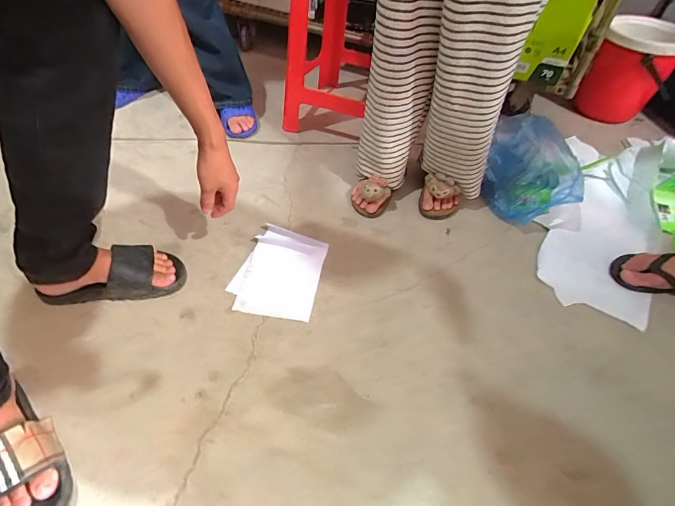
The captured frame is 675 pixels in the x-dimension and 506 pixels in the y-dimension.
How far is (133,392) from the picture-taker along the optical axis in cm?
60.0

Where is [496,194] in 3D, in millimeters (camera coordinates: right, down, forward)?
(360, -132, 864)

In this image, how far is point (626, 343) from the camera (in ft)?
2.320

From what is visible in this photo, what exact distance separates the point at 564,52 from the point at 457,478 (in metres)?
0.945

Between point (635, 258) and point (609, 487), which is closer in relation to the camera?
point (609, 487)

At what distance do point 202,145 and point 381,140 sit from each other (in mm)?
384

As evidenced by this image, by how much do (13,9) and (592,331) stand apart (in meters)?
0.974

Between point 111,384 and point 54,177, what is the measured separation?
0.324 m

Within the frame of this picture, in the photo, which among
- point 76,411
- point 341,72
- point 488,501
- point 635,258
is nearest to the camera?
point 488,501

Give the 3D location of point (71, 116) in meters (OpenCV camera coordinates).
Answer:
(-0.333, -0.171, 0.479)

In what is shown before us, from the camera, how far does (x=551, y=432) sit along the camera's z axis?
578 millimetres

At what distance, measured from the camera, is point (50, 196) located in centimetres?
52.9

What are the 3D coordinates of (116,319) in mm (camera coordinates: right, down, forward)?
(-391, 118, 678)

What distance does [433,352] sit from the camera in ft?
2.148

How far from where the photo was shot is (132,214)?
0.852 meters

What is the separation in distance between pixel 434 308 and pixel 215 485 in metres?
0.442

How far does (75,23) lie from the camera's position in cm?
42.8

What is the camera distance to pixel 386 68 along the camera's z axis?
72.3 cm

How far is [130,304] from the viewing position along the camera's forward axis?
70.0 cm

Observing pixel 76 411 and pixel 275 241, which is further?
pixel 275 241

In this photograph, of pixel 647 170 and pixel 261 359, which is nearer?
pixel 261 359

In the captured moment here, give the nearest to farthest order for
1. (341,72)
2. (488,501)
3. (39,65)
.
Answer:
(39,65) → (488,501) → (341,72)

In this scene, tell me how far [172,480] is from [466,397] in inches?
17.65
